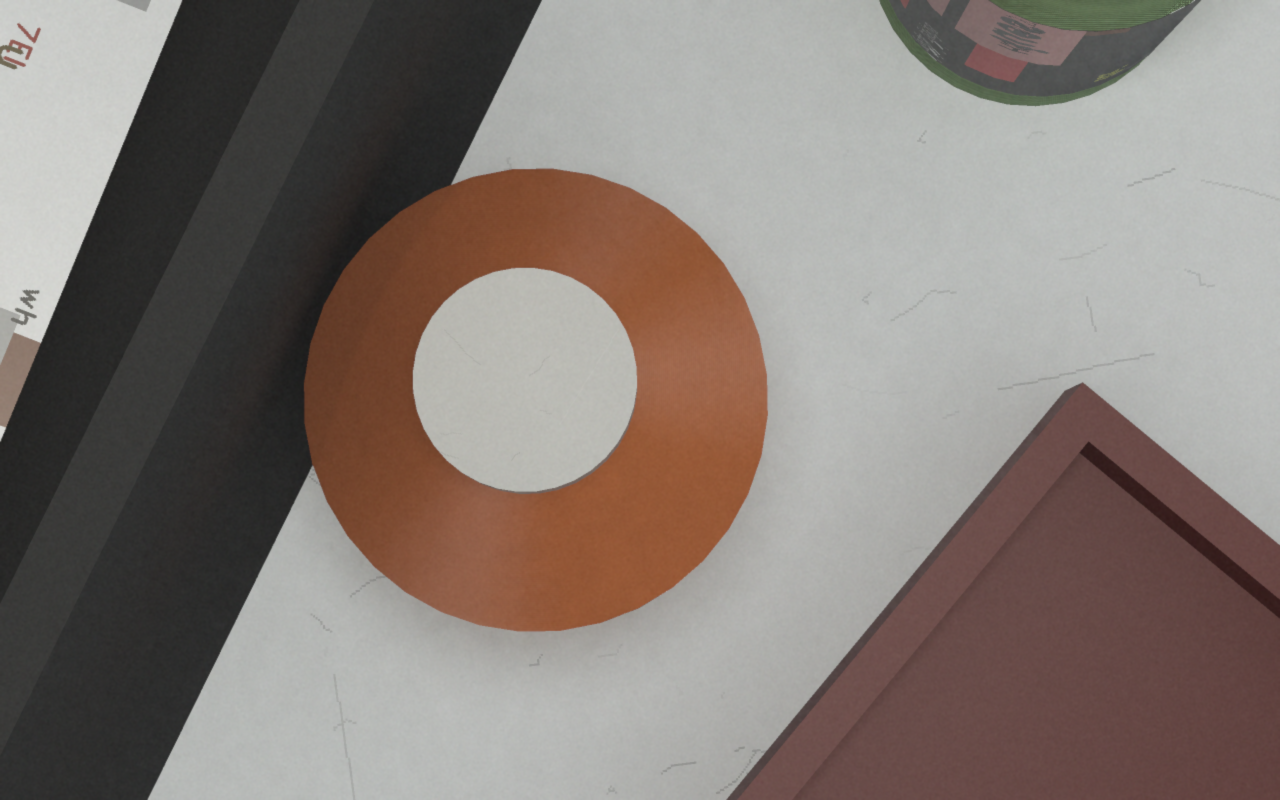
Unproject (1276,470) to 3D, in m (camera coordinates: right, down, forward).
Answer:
(0.114, 0.013, 0.728)

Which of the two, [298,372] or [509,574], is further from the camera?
[298,372]

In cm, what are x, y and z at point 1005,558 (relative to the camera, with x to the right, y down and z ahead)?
(6.5, 2.8, 72.4)

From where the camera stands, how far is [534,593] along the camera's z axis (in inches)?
23.14

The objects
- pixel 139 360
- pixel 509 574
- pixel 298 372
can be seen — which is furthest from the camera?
pixel 298 372

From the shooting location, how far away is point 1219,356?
72.9 centimetres

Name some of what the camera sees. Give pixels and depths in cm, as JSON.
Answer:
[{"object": "bottle", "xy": [535, 400], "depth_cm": 54.2}]

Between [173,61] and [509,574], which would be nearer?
[509,574]

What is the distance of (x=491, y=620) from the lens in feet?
1.95

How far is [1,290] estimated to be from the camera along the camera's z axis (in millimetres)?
628

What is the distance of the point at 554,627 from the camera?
1.956 ft

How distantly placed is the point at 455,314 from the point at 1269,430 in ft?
0.76

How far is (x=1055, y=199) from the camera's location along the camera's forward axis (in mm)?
730

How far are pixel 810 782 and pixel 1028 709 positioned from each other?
0.134 feet

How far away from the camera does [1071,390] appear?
71.0 cm

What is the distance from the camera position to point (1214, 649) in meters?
0.72

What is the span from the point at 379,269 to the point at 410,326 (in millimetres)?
20

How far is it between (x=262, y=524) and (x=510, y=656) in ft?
0.20
